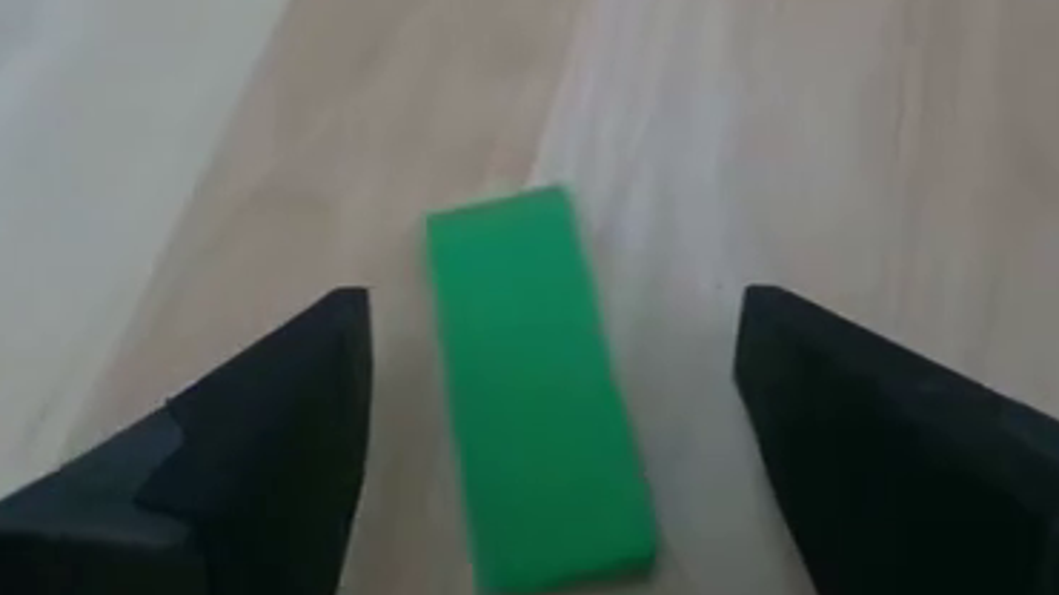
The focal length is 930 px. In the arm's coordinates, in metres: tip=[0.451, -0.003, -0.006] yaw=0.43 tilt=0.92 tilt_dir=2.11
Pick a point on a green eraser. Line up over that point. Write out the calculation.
Green eraser: pixel (539, 399)
Where the gripper would land: (565, 332)
Error right in the image ~ -0.003 m
Error up in the image ~ -0.009 m
Image right, in the arm's axes = (cos(yaw), sin(yaw)) = (cos(0.43), sin(0.43)) = (0.909, 0.417)
Image up, in the arm's axes = (-sin(yaw), cos(yaw)) = (-0.417, 0.909)
Move = error right * image right + error up * image up = -0.003 * (0.909, 0.417) + (-0.009) * (-0.417, 0.909) = (0.001, -0.009) m
Target = tip + move = (0.451, -0.003) + (0.001, -0.009) = (0.452, -0.012) m
Distance to move = sqrt(0.001**2 + (-0.009)**2) = 0.009 m
Lined up to begin with (within 0.02 m)? 0.009 < 0.02, so yes
